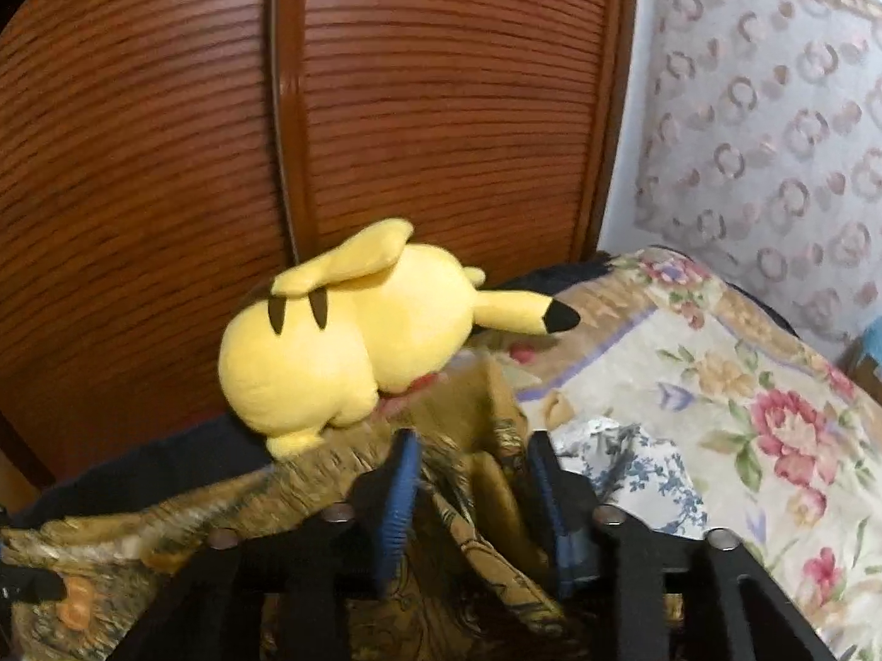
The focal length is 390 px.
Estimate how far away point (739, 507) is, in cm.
45.9
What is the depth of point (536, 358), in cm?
60.5
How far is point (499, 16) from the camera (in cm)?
48.9
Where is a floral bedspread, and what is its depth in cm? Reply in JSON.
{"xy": [794, 461], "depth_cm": 51.5}
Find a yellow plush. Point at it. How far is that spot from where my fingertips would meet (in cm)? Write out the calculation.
Where the fingertips would meet: at (474, 446), depth: about 12.9 cm
Yellow plush: at (374, 313), depth: about 48.9 cm
Forward = object depth - fingertip depth = 48.9 - 12.9 = 36.0 cm
Right of the fingertips: about -12.5 cm
Down from the fingertips: about -7.0 cm
Distance = sqrt(forward^2 + right^2 + down^2) = sqrt(36.0^2 + (-12.5)^2 + (-7.0)^2) = 38.7 cm
